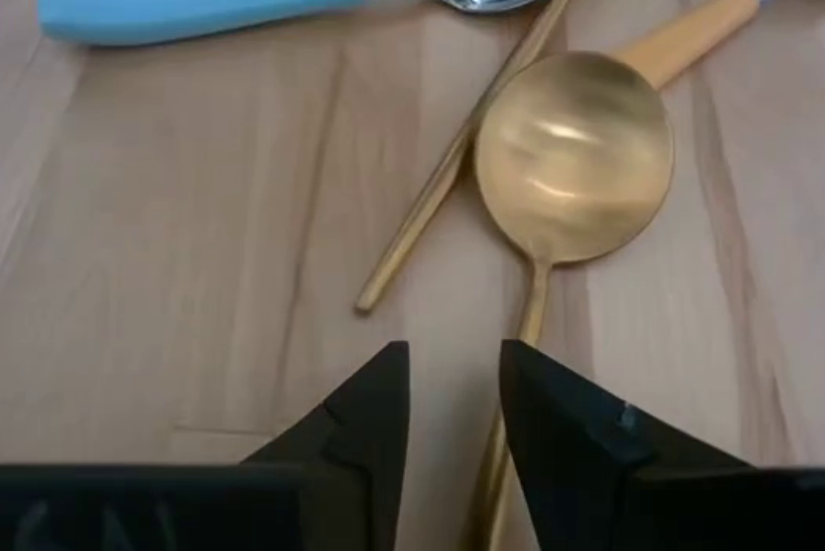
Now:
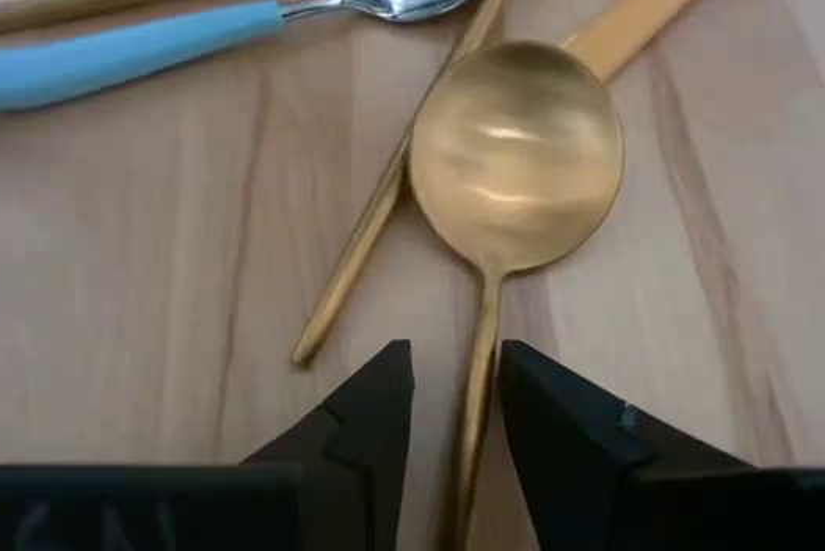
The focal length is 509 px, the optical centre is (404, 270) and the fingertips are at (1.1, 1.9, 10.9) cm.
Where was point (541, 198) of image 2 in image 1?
[593, 197]
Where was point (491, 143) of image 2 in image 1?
[552, 140]
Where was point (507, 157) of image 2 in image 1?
[565, 155]
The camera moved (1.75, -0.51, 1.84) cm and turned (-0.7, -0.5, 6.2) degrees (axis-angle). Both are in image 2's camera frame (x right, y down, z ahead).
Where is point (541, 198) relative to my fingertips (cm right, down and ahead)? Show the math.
Match in image 1: (593, 197)
Lens distortion: small
Without the rotation = (593, 197) rotated by (0.7, 0.5, -6.2) degrees = (589, 170)
Shift in x = 589 − 541 = 48 px
Pixels from centre = 589 − 404 = 185 px
Depth = (focal length × move right − pixels from centre × move ahead) / shift = (509 × 1.75 − 185 × 1.84) / 48 = (890.75 − 340.4) / 48 = 550.35 / 48 = 11.5 cm
Right of the camera = (x − centre x) × depth / focal length = (541 − 404) × 11.5 / 509 = 3.1 cm
Down from the camera = (y − centre y) × depth / focal length = (198 − 270) × 11.5 / 509 = -1.6 cm
Offset = (right, down, depth) − fingertips = (3.1, -1.6, 11.5) − (1.1, 1.9, 10.9) = (2.0, -3.5, 0.6) cm
Between the fingers? no
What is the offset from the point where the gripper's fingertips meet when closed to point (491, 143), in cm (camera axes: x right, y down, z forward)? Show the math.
Match in image 1: (552, 140)
Lens distortion: small
Without the rotation = (552, 140) rotated by (0.7, 0.5, -6.2) degrees = (542, 117)
Shift in x = 542 − 491 = 51 px
Pixels from centre = 542 − 404 = 138 px
Depth = (focal length × move right − pixels from centre × move ahead) / shift = (509 × 1.75 − 138 × 1.84) / 51 = (890.75 − 253.92) / 51 = 636.83 / 51 = 12.5 cm
Right of the camera = (x − centre x) × depth / focal length = (491 − 404) × 12.5 / 509 = 2.1 cm
Down from the camera = (y − centre y) × depth / focal length = (143 − 270) × 12.5 / 509 = -3.1 cm
Offset = (right, down, depth) − fingertips = (2.1, -3.1, 12.5) − (1.1, 1.9, 10.9) = (1.0, -5.0, 1.6) cm
Between the fingers? no
